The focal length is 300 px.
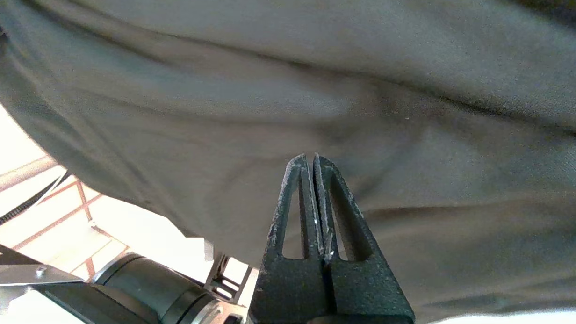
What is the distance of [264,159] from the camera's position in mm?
163

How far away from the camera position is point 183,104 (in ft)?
0.531

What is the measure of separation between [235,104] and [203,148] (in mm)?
39

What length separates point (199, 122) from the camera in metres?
0.166

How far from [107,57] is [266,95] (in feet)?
0.329

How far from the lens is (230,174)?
0.580ft

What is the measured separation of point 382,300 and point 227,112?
0.378ft

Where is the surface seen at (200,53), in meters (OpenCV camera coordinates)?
(-0.044, -0.054, 0.150)

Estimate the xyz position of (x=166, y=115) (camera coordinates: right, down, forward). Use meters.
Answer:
(-0.069, -0.026, 0.171)

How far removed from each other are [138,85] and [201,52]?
1.75 inches

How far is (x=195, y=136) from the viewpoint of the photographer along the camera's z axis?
0.562 feet

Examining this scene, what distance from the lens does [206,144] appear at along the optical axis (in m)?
0.171

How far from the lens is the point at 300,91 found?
0.132 m

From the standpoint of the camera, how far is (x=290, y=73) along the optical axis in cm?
13.4

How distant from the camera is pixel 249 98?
0.477 ft

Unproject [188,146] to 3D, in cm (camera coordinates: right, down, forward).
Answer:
(-5.8, -0.9, 17.6)
